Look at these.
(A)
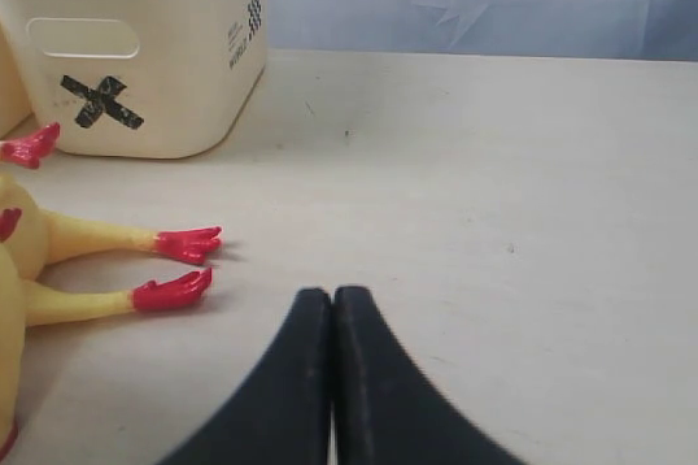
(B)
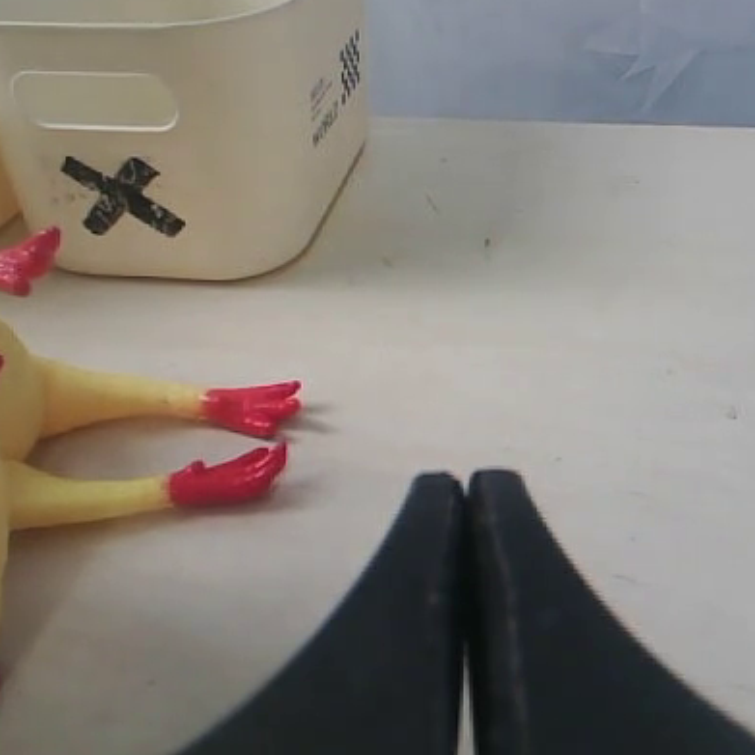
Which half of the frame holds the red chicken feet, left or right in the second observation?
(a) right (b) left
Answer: b
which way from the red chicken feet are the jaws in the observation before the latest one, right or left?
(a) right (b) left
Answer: a
